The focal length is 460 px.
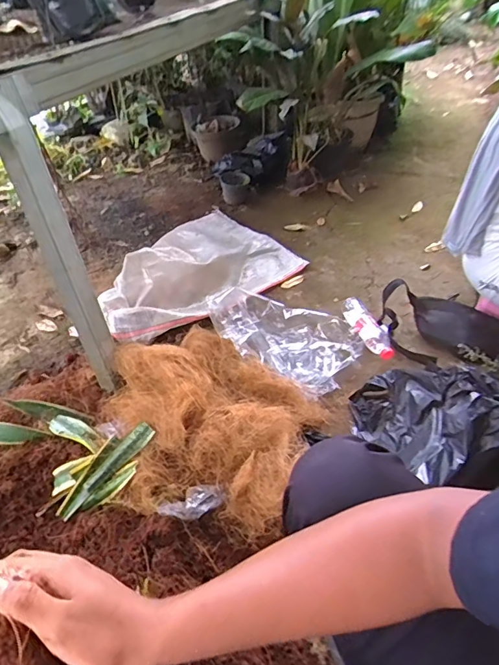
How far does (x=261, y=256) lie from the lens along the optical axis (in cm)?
161.8

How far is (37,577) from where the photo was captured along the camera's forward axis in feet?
1.144

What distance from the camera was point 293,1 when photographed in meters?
1.552

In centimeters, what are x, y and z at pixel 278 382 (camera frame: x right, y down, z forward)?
(6.7, 11.6, 107.0)

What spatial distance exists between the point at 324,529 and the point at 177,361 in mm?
690

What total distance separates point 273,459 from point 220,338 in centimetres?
39.0

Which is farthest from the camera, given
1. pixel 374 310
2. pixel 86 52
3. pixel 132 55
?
pixel 374 310

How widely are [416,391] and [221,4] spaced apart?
3.995ft

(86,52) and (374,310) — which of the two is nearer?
(86,52)

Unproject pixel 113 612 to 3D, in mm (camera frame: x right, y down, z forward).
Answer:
(-100, 206, 340)

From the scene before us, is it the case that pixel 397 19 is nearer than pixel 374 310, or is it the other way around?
pixel 374 310

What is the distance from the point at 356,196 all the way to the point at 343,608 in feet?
6.205

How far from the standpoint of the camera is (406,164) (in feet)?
7.389

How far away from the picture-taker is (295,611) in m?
0.344

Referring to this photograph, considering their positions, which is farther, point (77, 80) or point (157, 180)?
point (157, 180)

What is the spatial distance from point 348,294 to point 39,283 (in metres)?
1.022

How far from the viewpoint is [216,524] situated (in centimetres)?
88.7

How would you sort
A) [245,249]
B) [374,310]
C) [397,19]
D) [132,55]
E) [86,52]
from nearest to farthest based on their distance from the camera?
1. [86,52]
2. [132,55]
3. [374,310]
4. [245,249]
5. [397,19]

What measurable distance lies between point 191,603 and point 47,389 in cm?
88.3

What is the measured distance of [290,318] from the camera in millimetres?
1287

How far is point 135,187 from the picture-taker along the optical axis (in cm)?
212.0

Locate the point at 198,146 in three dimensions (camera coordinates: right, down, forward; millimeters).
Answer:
(-251, -920, 2281)

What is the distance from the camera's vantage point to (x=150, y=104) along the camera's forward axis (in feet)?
7.324
